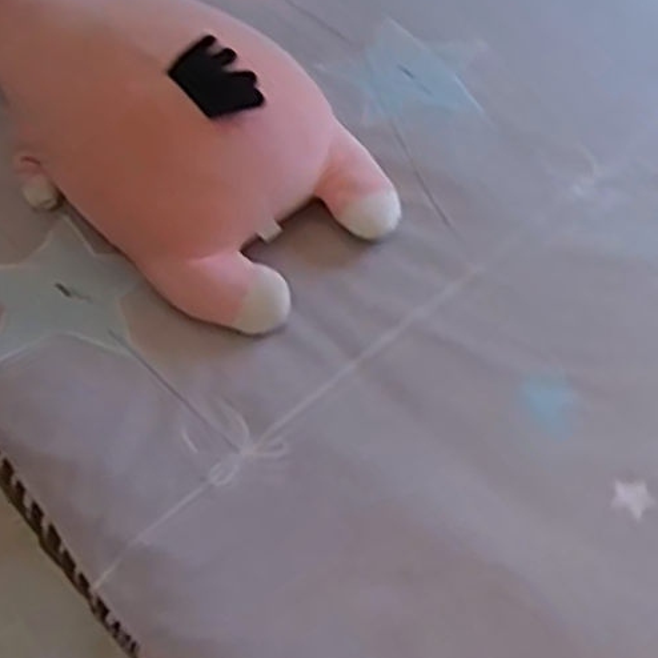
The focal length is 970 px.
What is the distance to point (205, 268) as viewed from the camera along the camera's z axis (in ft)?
3.69

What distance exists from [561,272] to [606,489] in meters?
0.31

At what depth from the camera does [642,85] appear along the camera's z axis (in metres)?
1.35

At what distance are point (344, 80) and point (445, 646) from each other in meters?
0.80

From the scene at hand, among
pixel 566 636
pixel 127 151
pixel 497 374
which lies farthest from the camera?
pixel 127 151

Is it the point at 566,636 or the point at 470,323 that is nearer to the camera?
the point at 566,636

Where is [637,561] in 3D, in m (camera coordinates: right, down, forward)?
(0.304, 0.228, 0.962)

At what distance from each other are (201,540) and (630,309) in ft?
1.87

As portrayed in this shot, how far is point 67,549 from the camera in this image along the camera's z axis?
3.382ft

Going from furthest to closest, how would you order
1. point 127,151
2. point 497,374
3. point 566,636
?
point 127,151 > point 497,374 > point 566,636

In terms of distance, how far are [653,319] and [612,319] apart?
0.05 m

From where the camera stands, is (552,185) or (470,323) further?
(552,185)

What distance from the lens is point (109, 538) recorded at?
3.274 feet

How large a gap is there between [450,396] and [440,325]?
0.10m

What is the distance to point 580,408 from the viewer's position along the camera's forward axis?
1061 millimetres

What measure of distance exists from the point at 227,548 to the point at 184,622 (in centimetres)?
8.1

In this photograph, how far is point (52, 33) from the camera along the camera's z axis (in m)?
1.27

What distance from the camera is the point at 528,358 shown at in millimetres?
1103

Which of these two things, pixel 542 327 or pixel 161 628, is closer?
pixel 161 628

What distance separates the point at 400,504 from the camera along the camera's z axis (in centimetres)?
100.5

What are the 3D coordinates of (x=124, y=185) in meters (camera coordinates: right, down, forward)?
(-0.253, -0.178, 1.201)

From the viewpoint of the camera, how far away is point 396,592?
0.95 meters

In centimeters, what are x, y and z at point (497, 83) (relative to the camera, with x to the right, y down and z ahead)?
(24.8, -36.2, 140.2)
